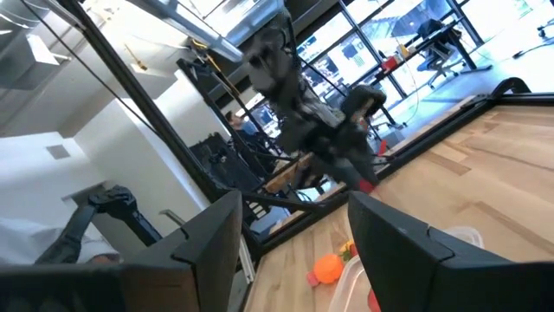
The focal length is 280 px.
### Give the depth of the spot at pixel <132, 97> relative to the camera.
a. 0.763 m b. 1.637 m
a

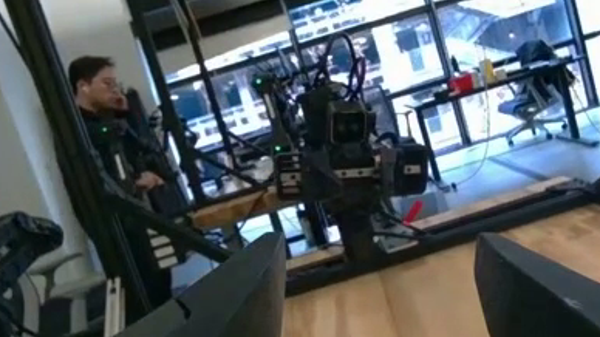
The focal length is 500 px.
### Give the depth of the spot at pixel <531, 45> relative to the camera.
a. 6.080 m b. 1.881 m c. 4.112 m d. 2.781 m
c

